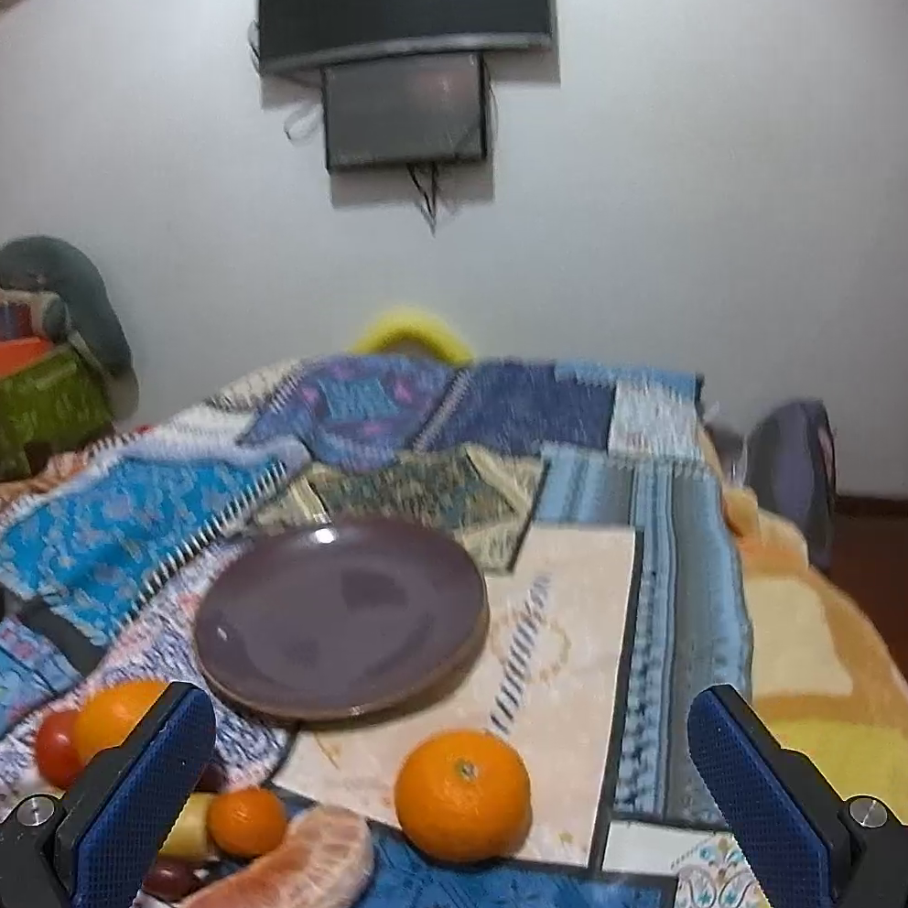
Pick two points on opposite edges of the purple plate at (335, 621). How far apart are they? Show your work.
Actual size ≈ 19.0 cm
Edges: (195, 648), (485, 593)
Apparent size = √((485 - 195)² + (648 - 593)²) = 295 px
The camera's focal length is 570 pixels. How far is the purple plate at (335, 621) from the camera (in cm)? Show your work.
Distance from the camera = focal length × actual size / apparent size = 570 × 19.0 / 295 = 36.7 cm
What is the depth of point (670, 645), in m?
0.34
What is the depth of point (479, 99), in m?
1.01
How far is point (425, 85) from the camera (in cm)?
100.3
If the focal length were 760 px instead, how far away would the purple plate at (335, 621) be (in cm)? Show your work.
Distance from the camera = focal length × actual size / apparent size = 760 × 19.0 / 295 = 48.9 cm
